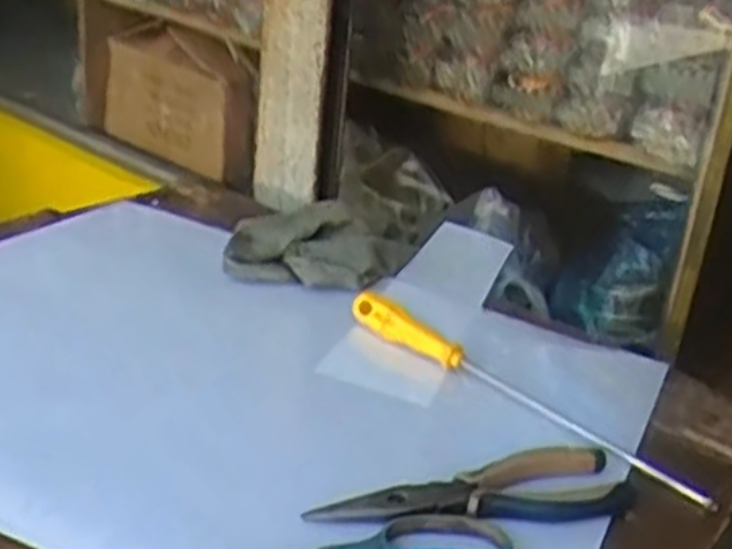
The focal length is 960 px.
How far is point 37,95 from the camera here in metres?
1.81

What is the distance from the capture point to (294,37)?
102.8 cm

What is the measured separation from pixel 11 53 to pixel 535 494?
154.6cm

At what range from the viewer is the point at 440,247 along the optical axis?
91.4cm

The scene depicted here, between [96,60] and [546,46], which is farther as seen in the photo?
[96,60]

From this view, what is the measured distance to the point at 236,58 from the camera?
1.39 m

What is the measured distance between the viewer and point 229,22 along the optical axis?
128.4 centimetres

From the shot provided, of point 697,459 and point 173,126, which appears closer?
point 697,459

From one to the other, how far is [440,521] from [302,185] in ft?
1.99

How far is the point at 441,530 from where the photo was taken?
1.726 feet

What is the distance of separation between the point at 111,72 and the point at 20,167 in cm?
32.3

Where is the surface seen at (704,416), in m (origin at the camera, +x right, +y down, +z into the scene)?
(0.246, 0.103, 0.688)

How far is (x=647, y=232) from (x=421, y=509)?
61.8 centimetres

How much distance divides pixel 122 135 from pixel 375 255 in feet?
2.88

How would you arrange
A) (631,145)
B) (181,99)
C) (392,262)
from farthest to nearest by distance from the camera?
(181,99) > (631,145) > (392,262)

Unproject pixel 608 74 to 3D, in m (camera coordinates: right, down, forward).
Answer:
(0.239, -0.197, 0.944)

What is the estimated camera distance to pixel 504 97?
1043 millimetres

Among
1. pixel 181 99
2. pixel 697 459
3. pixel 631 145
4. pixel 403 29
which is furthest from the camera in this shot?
pixel 181 99

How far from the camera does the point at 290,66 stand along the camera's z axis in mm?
1042

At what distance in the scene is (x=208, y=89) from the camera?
4.730 ft

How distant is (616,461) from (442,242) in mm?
351

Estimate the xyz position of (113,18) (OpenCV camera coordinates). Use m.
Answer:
(-0.393, -0.400, 1.526)

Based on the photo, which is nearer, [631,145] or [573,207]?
[631,145]
